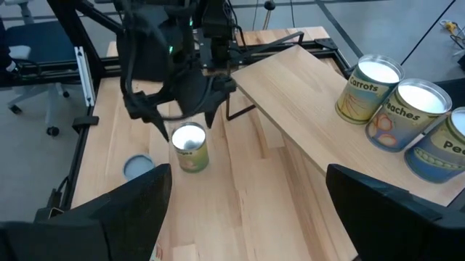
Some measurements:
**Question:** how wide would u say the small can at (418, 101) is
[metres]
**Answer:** 0.066

